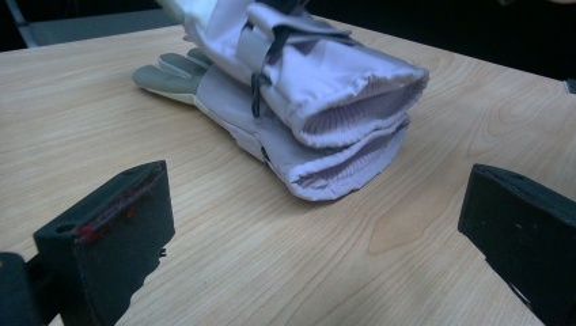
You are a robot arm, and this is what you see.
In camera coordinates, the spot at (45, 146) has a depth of 213 mm.
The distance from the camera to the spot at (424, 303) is 132 mm.
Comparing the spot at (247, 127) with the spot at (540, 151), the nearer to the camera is the spot at (247, 127).
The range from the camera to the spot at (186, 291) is 132 mm.
